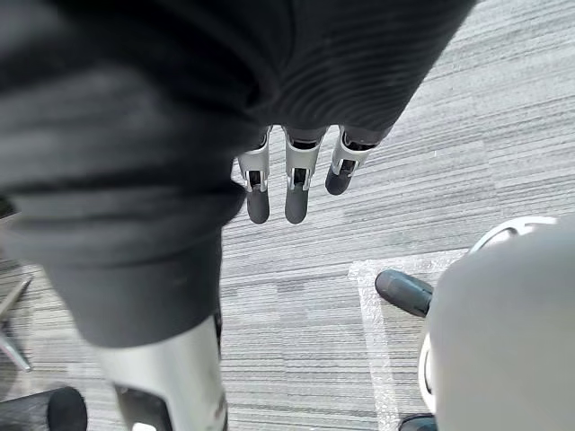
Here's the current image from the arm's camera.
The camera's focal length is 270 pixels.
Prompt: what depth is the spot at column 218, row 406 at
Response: 0.063 m

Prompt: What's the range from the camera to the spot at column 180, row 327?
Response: 0.056 m

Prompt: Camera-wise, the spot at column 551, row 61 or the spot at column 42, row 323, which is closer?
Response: the spot at column 551, row 61

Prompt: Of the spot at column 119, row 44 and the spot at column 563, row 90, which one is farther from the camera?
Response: the spot at column 563, row 90

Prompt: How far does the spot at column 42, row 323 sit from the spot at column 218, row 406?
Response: 1.269 m

